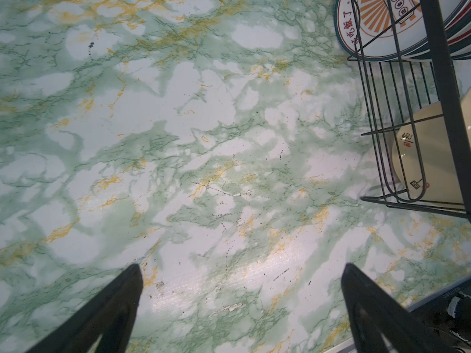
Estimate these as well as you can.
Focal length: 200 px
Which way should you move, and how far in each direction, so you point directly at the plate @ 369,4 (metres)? right: 0.210 m / up: 0.147 m
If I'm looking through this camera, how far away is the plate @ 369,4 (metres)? about 0.327 m
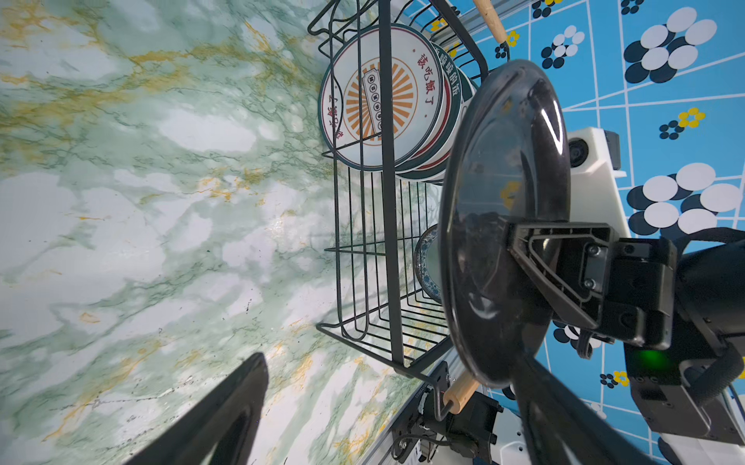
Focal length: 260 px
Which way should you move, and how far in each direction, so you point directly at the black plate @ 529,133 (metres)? right: 0.092 m / up: 0.058 m
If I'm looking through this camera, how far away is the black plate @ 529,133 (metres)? about 0.166 m
